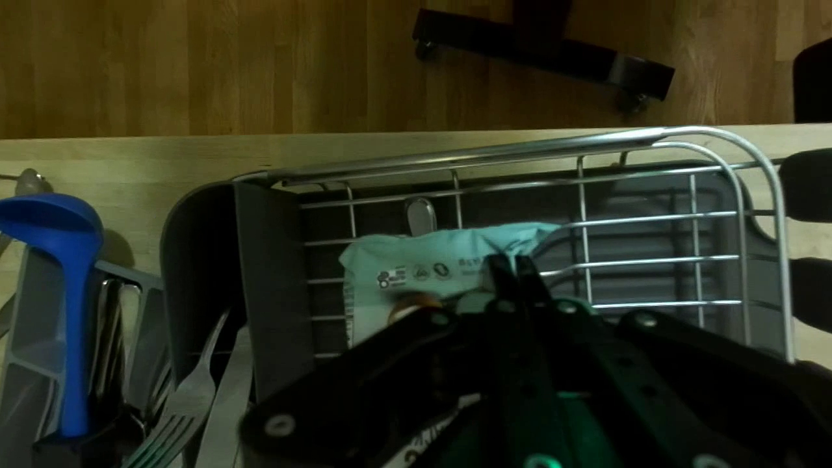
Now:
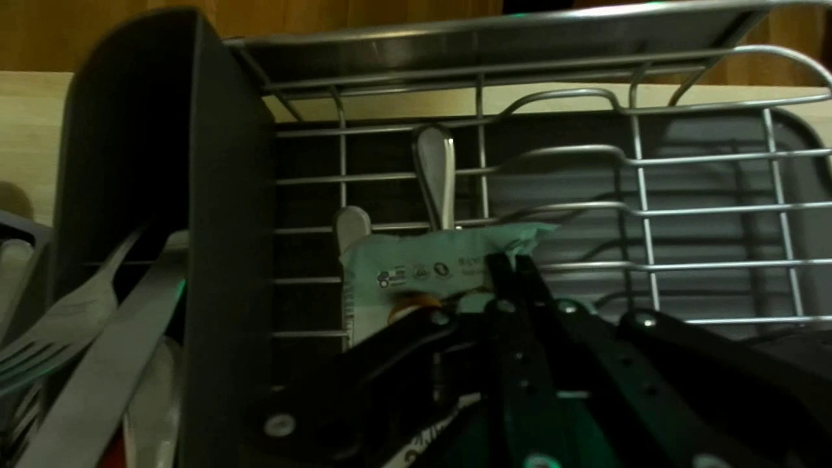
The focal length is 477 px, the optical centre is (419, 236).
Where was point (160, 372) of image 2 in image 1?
hidden
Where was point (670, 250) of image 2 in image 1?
[612, 284]
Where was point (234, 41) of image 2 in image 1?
[261, 174]
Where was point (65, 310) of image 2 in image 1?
[187, 390]
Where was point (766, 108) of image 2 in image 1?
[691, 174]
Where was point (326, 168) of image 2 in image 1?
[340, 229]
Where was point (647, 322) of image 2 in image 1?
on the gripper
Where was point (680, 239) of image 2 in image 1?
[621, 275]
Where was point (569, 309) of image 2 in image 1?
on the gripper
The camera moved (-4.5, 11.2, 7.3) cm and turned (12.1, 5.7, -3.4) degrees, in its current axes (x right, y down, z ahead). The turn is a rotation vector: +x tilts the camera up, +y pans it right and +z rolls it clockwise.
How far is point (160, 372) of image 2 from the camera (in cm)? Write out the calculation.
Same point in image 1: hidden, so can't triangulate
Depth ≈ 17.7 cm
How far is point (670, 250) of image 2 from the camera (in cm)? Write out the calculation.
Same point in image 1: (612, 284)
Lens distortion: small
Corrected for the turn = (612, 284) rotated by (-12.1, -5.7, 3.4) degrees = (560, 396)
Parallax in y = 396 − 250 = 146 px
Pixels from centre = 396 − 236 = 160 px
Depth = (focal length × move down − pixels from centre × move ahead) ÷ parallax = (477 × 11.2 − 160 × 7.3) ÷ 146 = (5342.4 − 1168) ÷ 146 = 4174.4 ÷ 146 = 28.6 cm
